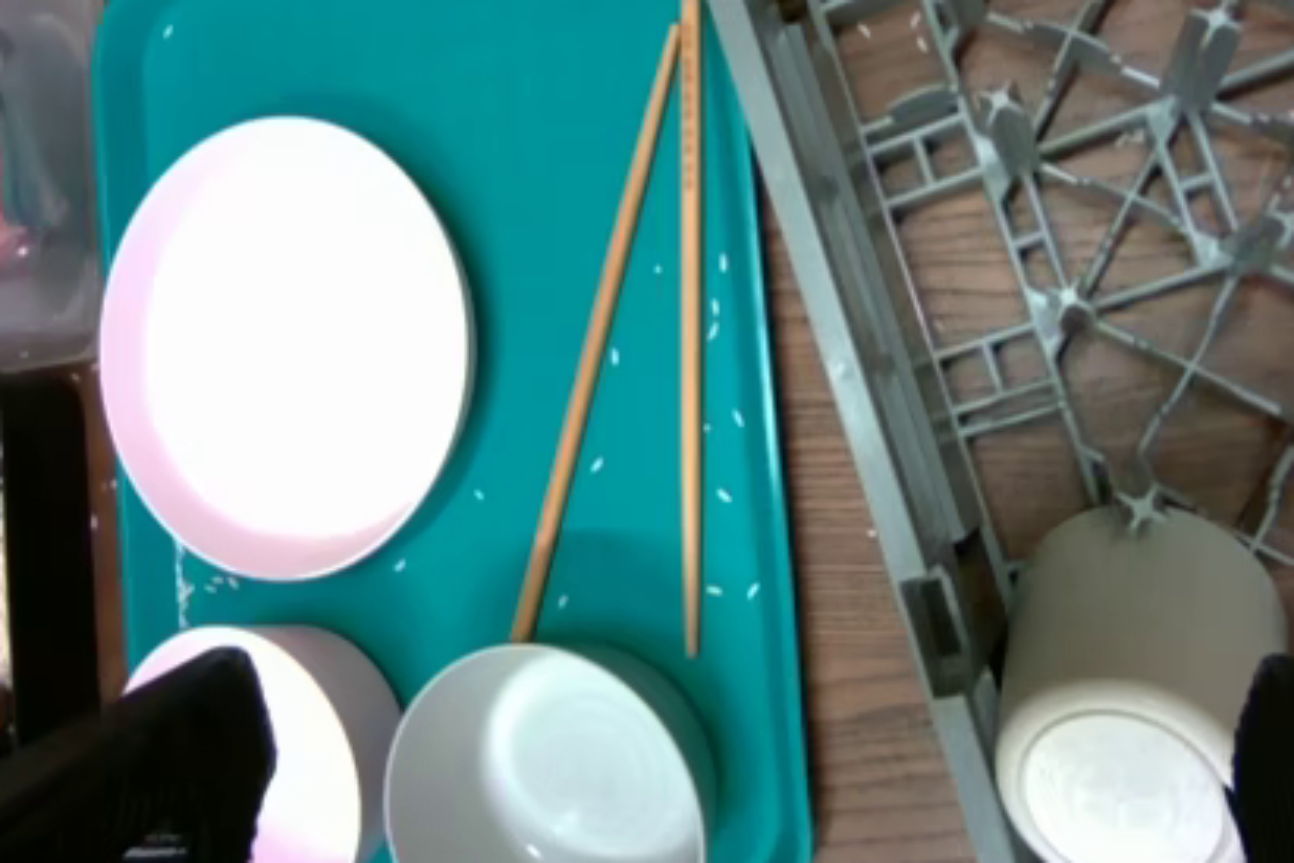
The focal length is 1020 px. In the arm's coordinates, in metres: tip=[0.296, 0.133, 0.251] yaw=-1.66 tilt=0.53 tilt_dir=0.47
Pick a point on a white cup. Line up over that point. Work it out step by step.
White cup: at (1151, 619)
Where the gripper would land: (978, 449)
Error right in the picture ≈ 0.048 m
Error up in the picture ≈ -0.032 m
Picture right, in the arm's axes = (cos(yaw), sin(yaw)) = (cos(-1.66), sin(-1.66)) = (-0.089, -0.996)
Picture up, in the arm's axes = (-sin(yaw), cos(yaw)) = (0.996, -0.089)
Move = error right × picture right + error up × picture up = 0.048 × (-0.089, -0.996) + (-0.032) × (0.996, -0.089) = (-0.036, -0.045) m
Goal = tip + move = (0.296, 0.133) + (-0.036, -0.045) = (0.260, 0.088) m
Length of the move = √((-0.036)² + (-0.045)²) = 0.058 m
Lined up already (within 0.02 m)? 0.058 ≥ 0.02, so no
